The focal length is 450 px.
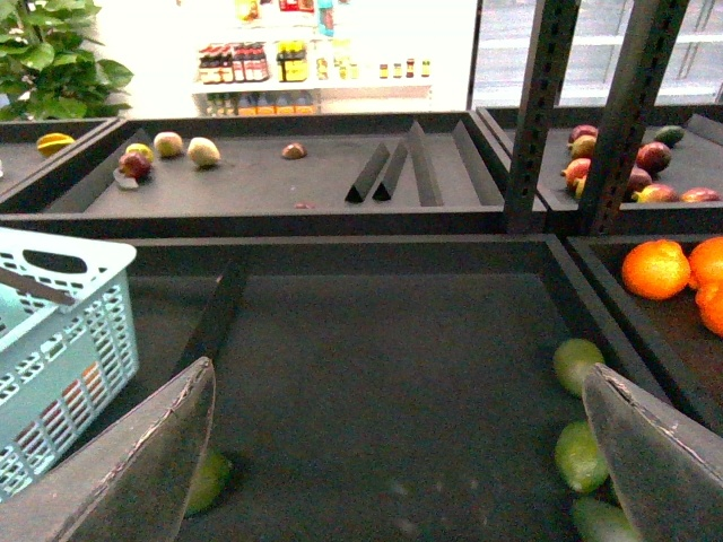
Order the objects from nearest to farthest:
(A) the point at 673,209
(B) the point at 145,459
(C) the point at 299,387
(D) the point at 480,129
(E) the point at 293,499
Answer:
1. (B) the point at 145,459
2. (E) the point at 293,499
3. (C) the point at 299,387
4. (A) the point at 673,209
5. (D) the point at 480,129

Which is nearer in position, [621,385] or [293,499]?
[621,385]

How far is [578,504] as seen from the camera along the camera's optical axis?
0.46 m

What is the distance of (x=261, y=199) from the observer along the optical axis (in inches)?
45.06

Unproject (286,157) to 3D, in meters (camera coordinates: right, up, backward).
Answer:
(-0.232, 0.367, -1.387)

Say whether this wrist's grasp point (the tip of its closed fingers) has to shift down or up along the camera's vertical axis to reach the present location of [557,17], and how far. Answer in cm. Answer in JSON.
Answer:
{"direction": "up", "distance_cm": 38.6}

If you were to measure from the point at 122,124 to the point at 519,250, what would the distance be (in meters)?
1.38

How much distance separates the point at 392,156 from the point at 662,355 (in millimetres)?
919

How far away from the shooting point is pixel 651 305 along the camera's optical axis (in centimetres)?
73.7

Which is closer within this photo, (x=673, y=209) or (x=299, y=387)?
(x=299, y=387)

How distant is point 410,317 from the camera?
2.440 feet

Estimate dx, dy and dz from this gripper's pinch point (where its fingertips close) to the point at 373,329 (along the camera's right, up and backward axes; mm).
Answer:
(11, -62, -620)

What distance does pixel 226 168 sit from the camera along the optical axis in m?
1.33

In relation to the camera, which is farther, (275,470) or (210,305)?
(210,305)

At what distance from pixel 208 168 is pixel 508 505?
1.19 m

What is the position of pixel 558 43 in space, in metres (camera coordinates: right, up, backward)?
(0.285, 0.337, -0.644)

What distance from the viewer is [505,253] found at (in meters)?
0.82

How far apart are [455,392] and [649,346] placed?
251mm

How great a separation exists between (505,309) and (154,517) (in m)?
0.73

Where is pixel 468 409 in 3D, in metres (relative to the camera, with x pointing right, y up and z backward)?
(0.139, -0.173, -0.585)

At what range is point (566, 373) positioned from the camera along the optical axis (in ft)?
1.90

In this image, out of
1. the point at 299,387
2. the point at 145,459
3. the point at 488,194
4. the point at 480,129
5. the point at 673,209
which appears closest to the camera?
the point at 145,459

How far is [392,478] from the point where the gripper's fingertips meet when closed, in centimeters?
45.8

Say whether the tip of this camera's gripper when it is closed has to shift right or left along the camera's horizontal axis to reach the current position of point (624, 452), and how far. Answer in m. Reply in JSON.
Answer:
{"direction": "right", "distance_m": 0.043}

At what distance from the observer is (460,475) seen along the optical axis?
0.51m

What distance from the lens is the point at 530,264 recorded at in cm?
82.8

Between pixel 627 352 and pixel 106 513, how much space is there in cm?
62.1
